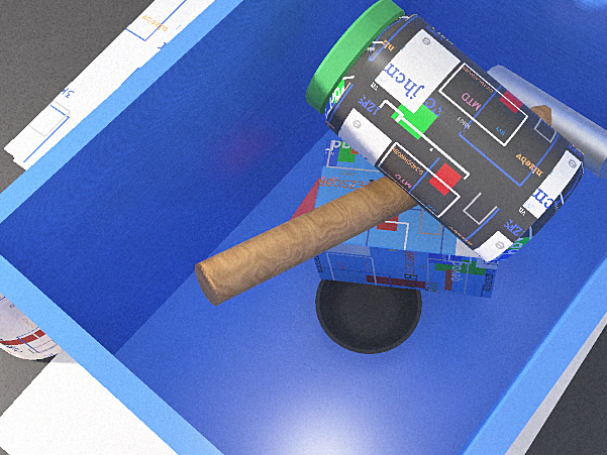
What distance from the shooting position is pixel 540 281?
575mm

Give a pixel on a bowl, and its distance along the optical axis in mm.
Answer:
(367, 315), 568 mm

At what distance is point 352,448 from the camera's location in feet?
1.75

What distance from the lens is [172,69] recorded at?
1.348ft

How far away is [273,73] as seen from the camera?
50.3cm

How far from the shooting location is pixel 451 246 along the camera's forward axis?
1.591 feet

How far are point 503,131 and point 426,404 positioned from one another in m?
0.22

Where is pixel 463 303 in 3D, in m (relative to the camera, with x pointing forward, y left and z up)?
(0.571, -0.119, -0.057)

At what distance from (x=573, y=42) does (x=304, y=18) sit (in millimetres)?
187

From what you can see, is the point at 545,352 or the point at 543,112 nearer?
the point at 545,352

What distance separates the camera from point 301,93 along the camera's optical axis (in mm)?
555

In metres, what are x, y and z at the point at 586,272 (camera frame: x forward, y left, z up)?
(0.576, -0.214, -0.034)

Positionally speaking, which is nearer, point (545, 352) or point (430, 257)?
point (545, 352)

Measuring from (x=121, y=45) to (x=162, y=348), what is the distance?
26.9cm

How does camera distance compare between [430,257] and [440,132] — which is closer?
[440,132]

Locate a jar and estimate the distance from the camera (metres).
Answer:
(444,131), 0.411 metres

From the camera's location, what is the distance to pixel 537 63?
1.849 ft

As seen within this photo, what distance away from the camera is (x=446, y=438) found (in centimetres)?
53.1

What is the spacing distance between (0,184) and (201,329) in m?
0.22
